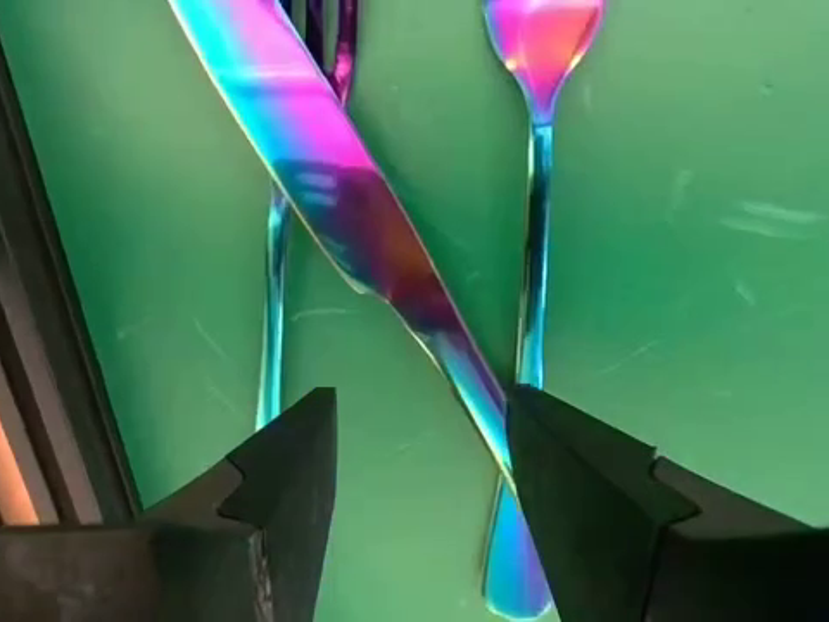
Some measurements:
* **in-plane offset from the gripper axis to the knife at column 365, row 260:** 0.011 m left / 0.026 m up
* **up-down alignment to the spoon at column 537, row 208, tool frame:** 0.037 m up
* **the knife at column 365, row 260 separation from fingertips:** 0.034 m
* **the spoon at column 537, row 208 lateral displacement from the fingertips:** 0.024 m right
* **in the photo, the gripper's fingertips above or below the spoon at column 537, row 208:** below
